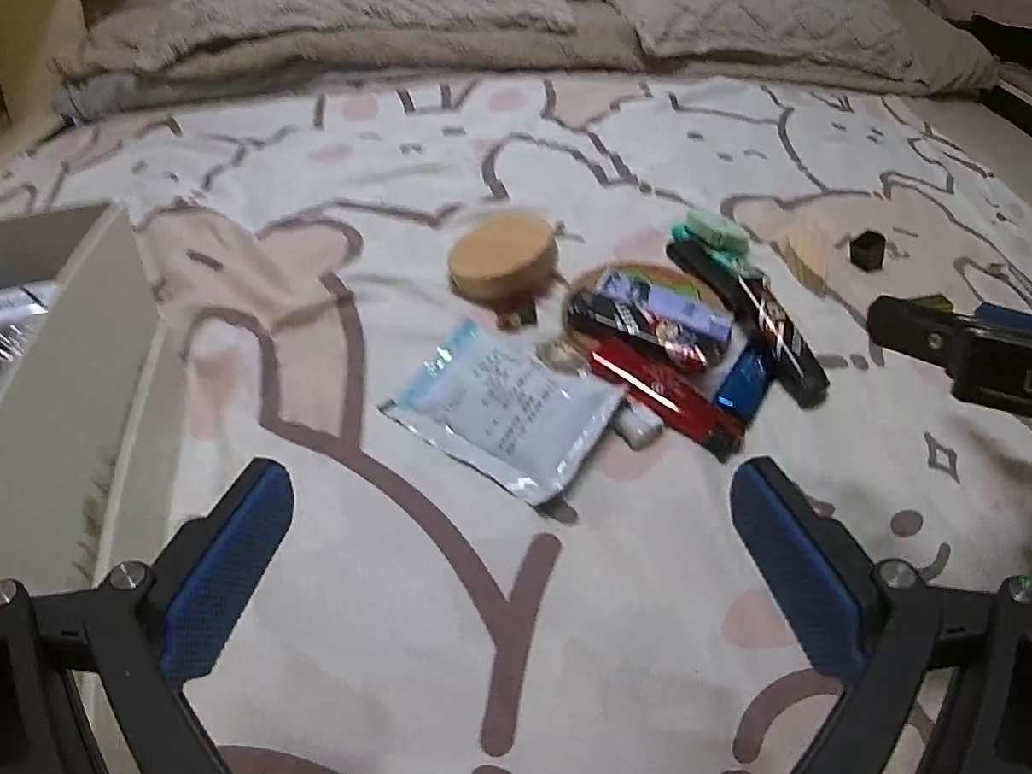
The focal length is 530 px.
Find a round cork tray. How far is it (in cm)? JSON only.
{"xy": [656, 272], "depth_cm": 31.2}
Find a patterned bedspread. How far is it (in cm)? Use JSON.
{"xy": [443, 659], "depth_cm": 15.1}
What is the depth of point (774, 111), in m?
0.586
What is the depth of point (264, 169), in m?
0.444
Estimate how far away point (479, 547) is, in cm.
18.7
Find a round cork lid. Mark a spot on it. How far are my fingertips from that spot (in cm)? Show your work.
Where the fingertips would meet: pixel (505, 449), depth ≈ 13.1 cm
Round cork lid: pixel (510, 257), depth ≈ 29.8 cm
Forward = object depth - fingertip depth = 29.8 - 13.1 = 16.7 cm
Right of the fingertips ≈ 0.2 cm
Down from the fingertips ≈ -6.6 cm
Straight-line distance = √(forward² + right² + down²) = √(16.7² + 0.2² + (-6.6)²) = 18.0 cm
